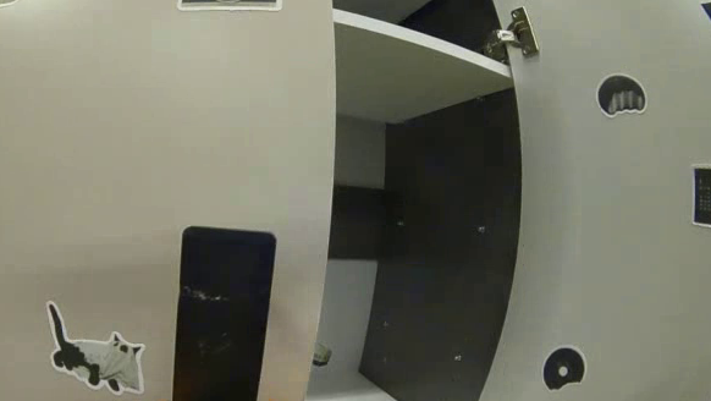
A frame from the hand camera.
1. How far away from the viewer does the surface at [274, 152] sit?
The camera is 16.7 centimeters from the surface at [274, 152].
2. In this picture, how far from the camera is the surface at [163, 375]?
The depth is 14.9 centimeters.
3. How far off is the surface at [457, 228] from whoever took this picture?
Around 46.7 centimeters.
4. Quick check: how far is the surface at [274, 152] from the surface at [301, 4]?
Looks like 9.0 centimeters.
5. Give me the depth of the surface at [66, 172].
That's 14.6 centimeters.
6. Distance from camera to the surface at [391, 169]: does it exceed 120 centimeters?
No
